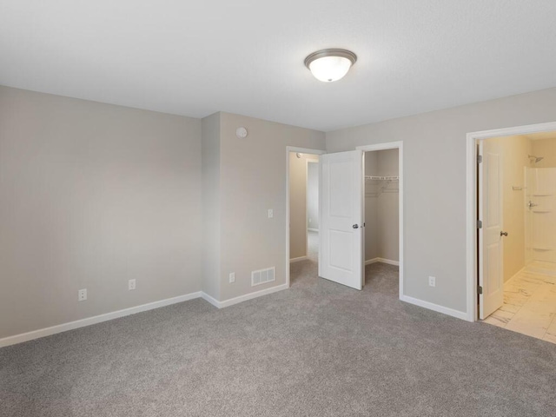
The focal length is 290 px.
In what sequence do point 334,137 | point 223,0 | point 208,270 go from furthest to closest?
1. point 334,137
2. point 208,270
3. point 223,0

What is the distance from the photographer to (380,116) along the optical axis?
382 cm

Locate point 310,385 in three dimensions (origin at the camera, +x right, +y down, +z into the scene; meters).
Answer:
(0.24, 1.32, 2.16)

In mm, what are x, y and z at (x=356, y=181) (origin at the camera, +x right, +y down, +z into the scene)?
(1156, -402, 4238)

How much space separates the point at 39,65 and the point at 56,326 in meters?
2.47

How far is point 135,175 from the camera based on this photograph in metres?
3.44

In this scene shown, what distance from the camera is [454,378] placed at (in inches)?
88.0

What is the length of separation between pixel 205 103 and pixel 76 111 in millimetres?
1333

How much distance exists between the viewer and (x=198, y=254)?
13.1ft

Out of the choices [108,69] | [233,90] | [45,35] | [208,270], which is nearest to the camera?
[45,35]

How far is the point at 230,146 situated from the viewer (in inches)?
145

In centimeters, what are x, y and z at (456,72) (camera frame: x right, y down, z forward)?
(148, -113, 239)

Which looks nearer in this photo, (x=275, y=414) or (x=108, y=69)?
(x=275, y=414)

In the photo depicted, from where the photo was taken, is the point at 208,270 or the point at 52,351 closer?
the point at 52,351

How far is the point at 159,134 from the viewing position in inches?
142

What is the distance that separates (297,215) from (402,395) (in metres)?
4.43

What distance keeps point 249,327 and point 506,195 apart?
4.04m

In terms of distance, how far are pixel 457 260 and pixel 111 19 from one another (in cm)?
388

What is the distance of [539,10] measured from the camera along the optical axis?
1.59m

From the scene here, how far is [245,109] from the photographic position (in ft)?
11.4

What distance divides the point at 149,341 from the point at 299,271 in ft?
9.73

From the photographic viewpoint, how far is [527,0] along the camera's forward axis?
150cm
